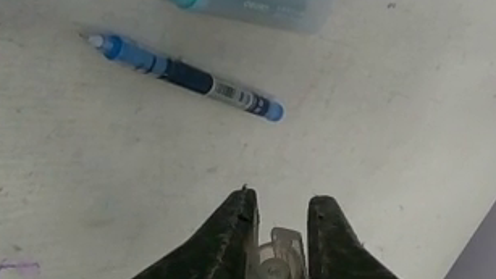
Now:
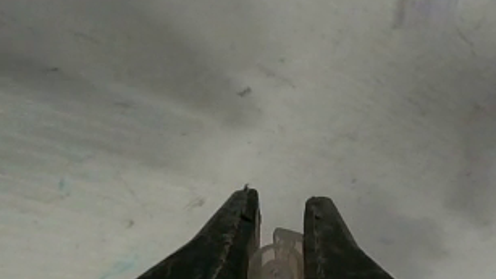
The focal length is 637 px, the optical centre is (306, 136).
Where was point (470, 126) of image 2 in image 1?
[91, 101]
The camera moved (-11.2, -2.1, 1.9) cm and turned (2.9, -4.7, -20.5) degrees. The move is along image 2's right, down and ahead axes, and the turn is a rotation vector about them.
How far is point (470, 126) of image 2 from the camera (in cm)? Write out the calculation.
Same point in image 1: (91, 101)
Lens distortion: small
Corrected for the turn = (91, 101) rotated by (-2.9, 4.7, 20.5) degrees = (167, 71)
Disparity in x = 167 - 470 = -303 px
Pixels from centre = 167 - 306 = -139 px
Depth = (focal length · move right - pixels from centre · move ahead) / disparity = (637 · (-11.2) - (-139) · 1.9) / (-303) = (-7134.4 - (-264.1)) / (-303) = -6870.3 / (-303) = 22.7 cm
